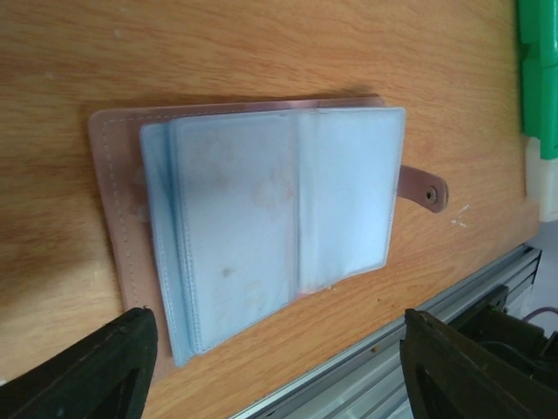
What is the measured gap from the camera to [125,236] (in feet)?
0.37

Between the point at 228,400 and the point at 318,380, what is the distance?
0.330 feet

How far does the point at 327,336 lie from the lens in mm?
220

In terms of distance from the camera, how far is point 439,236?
0.997 feet

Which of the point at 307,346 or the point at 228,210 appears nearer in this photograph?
the point at 228,210

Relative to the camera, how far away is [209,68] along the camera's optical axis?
0.414 ft

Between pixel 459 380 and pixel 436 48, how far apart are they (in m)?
0.23

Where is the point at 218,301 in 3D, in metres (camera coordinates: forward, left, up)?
(0.138, 0.023, -0.038)

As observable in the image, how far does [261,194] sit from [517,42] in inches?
12.96

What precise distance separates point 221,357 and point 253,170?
9.3cm

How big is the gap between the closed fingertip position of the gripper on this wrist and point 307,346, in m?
0.12

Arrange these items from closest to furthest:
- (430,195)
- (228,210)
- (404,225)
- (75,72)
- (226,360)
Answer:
(75,72) → (228,210) → (226,360) → (430,195) → (404,225)

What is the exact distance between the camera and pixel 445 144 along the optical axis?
0.885 feet

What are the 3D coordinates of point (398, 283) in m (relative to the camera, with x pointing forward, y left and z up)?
(0.270, -0.097, -0.060)

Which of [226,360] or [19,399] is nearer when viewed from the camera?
[19,399]

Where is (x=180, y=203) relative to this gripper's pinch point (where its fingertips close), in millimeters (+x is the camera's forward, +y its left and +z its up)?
(22, 34, 35)

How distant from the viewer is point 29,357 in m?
0.11

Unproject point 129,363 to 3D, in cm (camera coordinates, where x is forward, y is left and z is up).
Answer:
(7.9, 3.4, -3.7)

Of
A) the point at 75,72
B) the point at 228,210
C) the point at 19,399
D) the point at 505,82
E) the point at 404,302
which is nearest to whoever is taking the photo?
the point at 19,399

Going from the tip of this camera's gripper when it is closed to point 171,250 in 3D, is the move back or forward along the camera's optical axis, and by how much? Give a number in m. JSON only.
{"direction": "forward", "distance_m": 0.024}

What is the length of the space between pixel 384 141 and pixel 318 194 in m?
0.04

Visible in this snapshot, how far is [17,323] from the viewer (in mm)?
104

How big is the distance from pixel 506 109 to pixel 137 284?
38.1 centimetres

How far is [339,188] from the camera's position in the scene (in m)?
0.17

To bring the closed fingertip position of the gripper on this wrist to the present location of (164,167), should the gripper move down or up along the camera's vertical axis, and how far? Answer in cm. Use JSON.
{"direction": "up", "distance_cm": 4.7}

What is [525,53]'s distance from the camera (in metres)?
0.32

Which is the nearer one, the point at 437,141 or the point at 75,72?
the point at 75,72
